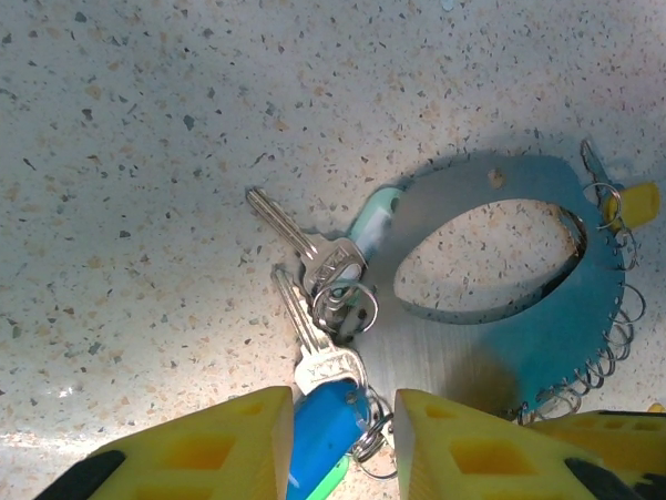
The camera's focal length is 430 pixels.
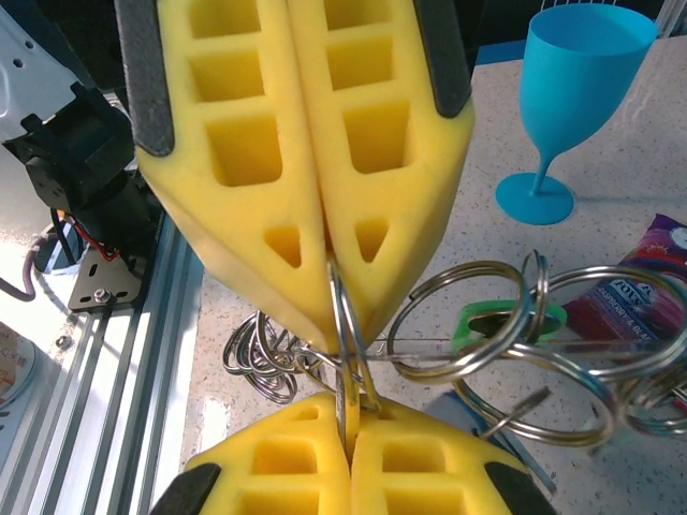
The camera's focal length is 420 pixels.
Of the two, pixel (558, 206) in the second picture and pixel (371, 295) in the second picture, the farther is pixel (558, 206) in the second picture.
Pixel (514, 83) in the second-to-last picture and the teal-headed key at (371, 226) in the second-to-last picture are 98 millimeters apart.
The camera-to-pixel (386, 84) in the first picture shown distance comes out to 164 millimeters.
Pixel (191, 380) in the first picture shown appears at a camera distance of 141 millimeters.
